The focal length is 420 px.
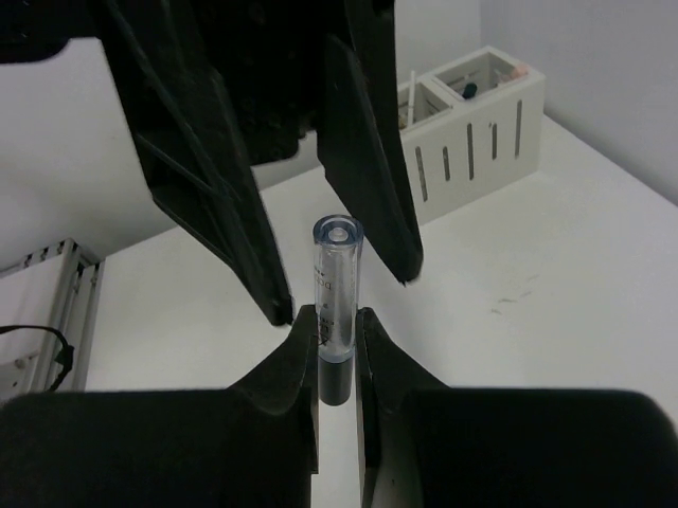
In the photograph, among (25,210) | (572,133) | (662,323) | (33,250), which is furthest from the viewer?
(33,250)

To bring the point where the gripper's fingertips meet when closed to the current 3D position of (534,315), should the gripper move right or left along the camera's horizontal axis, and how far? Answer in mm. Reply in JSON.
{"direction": "right", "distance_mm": 185}

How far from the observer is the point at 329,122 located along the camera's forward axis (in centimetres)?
14.3

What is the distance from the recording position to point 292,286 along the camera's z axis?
0.510 meters

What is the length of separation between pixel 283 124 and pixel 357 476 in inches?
11.94

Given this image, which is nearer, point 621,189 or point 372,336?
point 372,336

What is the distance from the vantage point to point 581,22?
1.574 ft

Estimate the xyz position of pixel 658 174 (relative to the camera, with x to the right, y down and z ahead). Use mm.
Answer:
(343, -94, 453)

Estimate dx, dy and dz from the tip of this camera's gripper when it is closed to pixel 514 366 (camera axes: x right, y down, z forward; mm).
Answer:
(155, 76, 227)

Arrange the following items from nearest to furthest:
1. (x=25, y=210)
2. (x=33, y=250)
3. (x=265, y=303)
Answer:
1. (x=265, y=303)
2. (x=25, y=210)
3. (x=33, y=250)

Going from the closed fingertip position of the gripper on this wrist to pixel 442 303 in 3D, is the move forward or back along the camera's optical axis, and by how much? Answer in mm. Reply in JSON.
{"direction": "forward", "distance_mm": 290}

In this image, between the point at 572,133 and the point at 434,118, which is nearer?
the point at 434,118

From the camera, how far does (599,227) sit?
1.475 ft

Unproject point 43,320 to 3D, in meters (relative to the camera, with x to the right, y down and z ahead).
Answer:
(-0.421, 0.085, 0.573)

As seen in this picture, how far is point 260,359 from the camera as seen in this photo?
453mm

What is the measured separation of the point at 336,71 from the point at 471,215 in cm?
41.3

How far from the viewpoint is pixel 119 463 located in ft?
0.100

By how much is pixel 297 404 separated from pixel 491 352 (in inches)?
14.00

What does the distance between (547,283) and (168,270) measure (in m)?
0.490

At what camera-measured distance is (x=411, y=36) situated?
66.7 cm

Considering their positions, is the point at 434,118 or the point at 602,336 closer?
the point at 602,336

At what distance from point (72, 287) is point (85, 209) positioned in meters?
0.138

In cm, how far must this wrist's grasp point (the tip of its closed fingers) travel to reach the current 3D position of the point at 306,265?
38.2

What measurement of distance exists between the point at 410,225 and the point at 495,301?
1.101ft

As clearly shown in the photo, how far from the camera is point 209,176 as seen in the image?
10.9cm

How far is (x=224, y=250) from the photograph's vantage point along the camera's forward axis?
0.425ft

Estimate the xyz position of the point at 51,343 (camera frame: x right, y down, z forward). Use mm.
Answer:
(-388, 111, 541)
